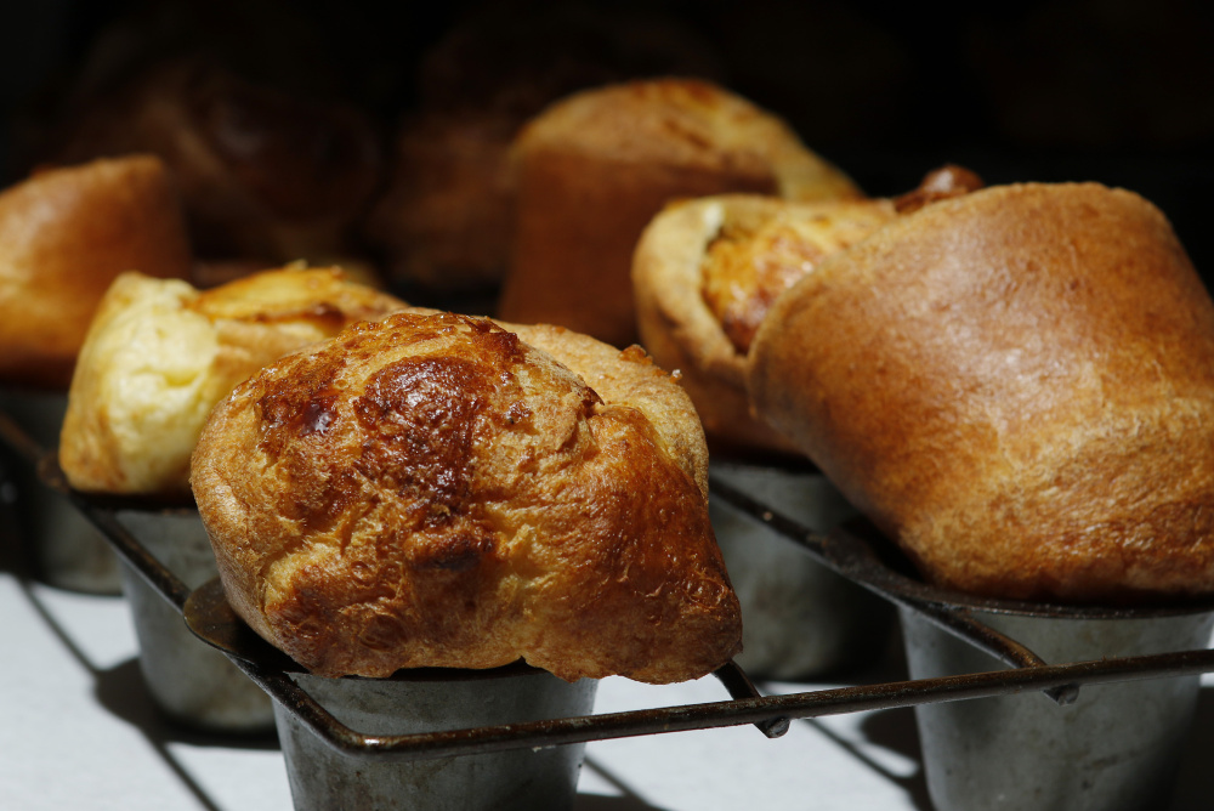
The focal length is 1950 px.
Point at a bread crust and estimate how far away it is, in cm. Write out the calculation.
Position in the image: (469, 505)
Opposite edges: (192, 466), (716, 549)
Size in pixels = sqrt((716 - 192)^2 + (549 - 466)^2) = 531 px
Physical size ≈ 9.7 cm
Distance = focal length * physical size / size in pixels = 1950 * 9.7 / 531 = 35.6 cm
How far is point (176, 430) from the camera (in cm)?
45.4
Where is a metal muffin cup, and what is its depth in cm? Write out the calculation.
Position in the image: (174, 644)
Opposite edges: (142, 510), (220, 731)
Size in pixels = sqrt((220 - 142)^2 + (731 - 510)^2) = 234 px
Physical size ≈ 5.5 cm
Distance = focal length * physical size / size in pixels = 1950 * 5.5 / 234 = 45.8 cm
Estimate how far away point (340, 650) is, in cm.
35.6
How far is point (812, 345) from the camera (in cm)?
44.8
